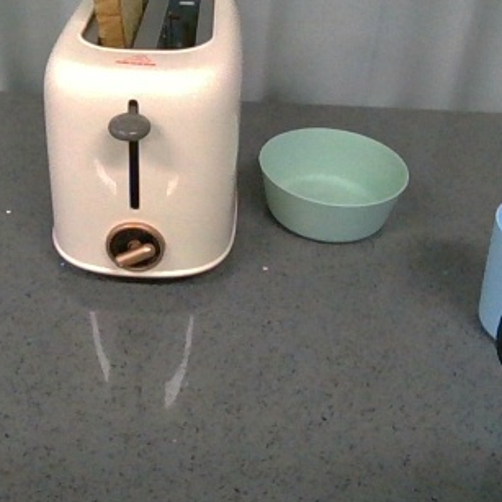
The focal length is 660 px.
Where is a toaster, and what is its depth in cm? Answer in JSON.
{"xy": [141, 118], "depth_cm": 37.7}
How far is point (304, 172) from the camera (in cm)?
58.7
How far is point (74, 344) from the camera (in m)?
0.420
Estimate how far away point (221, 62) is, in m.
0.399
